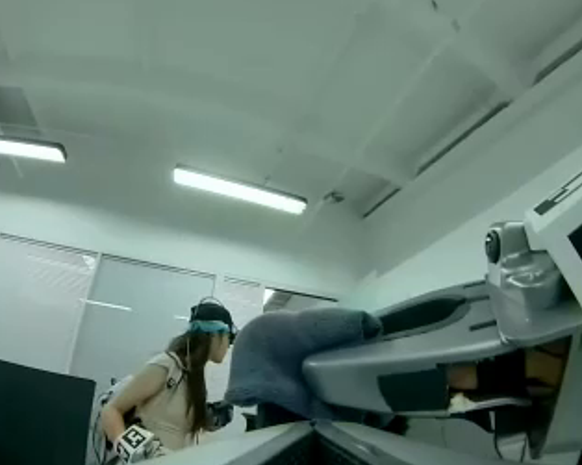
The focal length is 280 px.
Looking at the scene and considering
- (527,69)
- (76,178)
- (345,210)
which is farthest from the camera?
(345,210)

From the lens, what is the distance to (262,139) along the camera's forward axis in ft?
9.701

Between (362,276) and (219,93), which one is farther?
(362,276)

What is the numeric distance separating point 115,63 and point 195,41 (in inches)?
30.53

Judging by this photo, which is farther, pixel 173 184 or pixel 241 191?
pixel 173 184

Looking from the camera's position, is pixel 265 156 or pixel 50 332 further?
pixel 265 156

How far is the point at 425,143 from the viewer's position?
285.8 centimetres

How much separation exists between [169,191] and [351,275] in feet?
7.750

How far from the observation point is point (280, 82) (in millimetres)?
2402

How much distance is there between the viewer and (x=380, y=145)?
2.957 meters

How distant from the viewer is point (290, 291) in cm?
300.0

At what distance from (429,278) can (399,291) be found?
0.387 m

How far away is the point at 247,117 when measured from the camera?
101.16 inches

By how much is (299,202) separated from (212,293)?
4.010ft

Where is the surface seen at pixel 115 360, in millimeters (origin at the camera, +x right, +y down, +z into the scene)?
(-1544, 1048, 2047)

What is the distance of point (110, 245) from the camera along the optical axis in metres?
2.544

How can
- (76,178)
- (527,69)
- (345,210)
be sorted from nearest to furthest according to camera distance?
(527,69)
(76,178)
(345,210)

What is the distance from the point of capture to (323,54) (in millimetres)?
2149

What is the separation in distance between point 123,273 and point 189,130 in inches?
62.73

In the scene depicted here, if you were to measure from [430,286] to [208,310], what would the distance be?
192.9cm

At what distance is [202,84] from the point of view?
7.964 ft

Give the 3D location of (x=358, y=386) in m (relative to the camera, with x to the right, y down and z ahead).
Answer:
(0.031, 0.070, 0.113)

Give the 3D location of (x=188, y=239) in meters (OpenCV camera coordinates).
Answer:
(-1.078, 0.058, 2.873)
